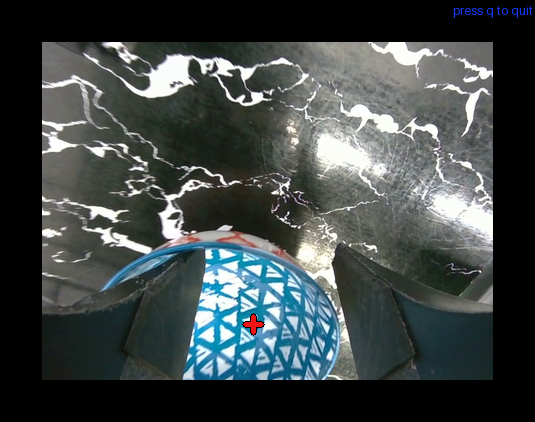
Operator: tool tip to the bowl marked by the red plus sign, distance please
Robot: I estimate 7.1 centimeters.
